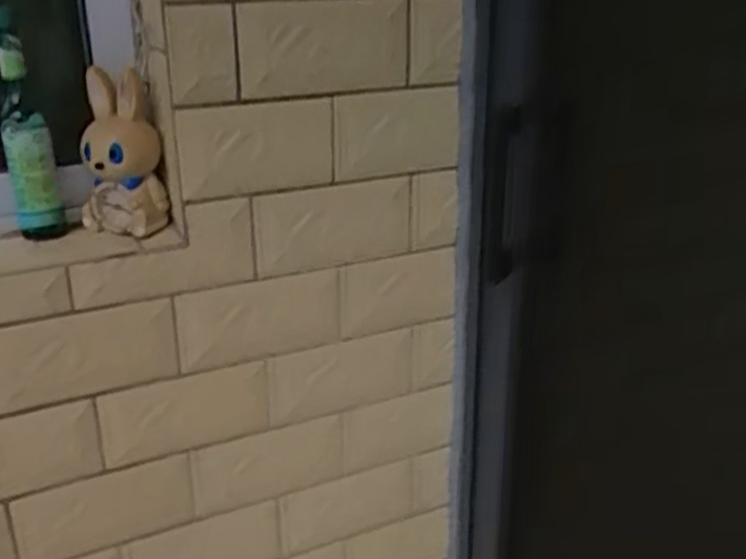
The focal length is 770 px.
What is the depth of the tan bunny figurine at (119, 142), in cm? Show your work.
Edges: (127, 67), (135, 238)
Physical size ≈ 18.6 cm
Size in pixels = √((135 − 127)² + (238 − 67)²) = 171 px
Depth = focal length × physical size / size in pixels = 770 × 18.6 / 171 = 83.8 cm
